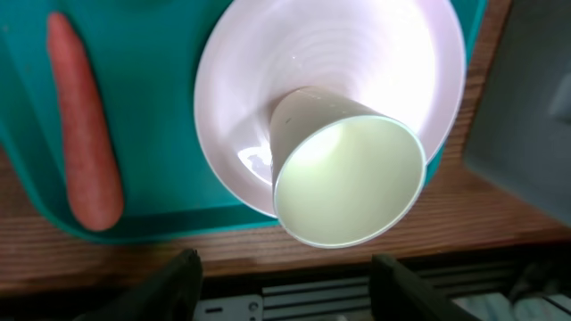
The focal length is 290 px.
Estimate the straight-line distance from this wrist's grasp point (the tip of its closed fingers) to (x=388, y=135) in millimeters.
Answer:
100

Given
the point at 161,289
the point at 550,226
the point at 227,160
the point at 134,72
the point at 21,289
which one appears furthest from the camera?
the point at 550,226

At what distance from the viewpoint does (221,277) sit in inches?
11.08

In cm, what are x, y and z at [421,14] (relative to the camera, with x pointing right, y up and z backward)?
(8.6, 9.3, -18.2)

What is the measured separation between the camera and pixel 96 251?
240 millimetres

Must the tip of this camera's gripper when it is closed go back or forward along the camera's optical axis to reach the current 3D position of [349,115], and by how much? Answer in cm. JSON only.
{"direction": "forward", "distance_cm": 2.9}

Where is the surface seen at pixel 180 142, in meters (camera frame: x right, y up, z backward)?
(-0.075, 0.014, -0.207)

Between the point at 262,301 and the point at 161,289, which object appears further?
the point at 262,301

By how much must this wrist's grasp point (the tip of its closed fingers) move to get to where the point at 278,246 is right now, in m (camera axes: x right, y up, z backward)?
(-0.006, -0.047, -0.181)

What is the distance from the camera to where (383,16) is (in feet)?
0.603

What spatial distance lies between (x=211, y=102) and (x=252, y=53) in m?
0.041

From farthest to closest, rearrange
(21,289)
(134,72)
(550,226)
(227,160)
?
(550,226) > (21,289) > (227,160) > (134,72)

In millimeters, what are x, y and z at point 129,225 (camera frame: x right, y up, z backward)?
(-122, -50, -224)

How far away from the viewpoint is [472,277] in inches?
13.16

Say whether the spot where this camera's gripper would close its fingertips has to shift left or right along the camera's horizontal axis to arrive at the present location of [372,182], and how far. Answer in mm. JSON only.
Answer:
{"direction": "right", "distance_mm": 53}

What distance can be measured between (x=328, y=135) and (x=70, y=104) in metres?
0.166

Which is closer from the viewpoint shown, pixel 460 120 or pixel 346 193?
pixel 346 193

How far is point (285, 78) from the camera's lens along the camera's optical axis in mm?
197

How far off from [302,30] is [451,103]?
0.397 ft

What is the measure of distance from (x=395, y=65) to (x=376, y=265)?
156mm

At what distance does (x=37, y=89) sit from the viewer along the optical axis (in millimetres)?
173

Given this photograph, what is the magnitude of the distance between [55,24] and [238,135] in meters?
0.119

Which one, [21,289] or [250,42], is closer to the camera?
[250,42]

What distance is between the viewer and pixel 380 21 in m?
0.186

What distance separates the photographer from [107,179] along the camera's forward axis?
0.188 m

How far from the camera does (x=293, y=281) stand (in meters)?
0.286

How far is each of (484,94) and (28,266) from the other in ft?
1.309
